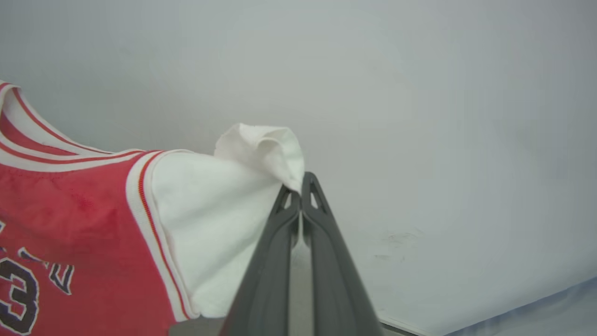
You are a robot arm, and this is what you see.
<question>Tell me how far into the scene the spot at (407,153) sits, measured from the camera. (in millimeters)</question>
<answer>463</answer>
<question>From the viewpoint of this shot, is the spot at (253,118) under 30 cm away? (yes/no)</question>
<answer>no</answer>
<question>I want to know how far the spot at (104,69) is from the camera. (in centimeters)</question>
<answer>44.3</answer>
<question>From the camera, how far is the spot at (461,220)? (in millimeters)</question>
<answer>543</answer>
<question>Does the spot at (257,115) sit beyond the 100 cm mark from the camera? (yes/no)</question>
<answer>no</answer>
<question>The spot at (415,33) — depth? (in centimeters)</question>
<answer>28.6</answer>
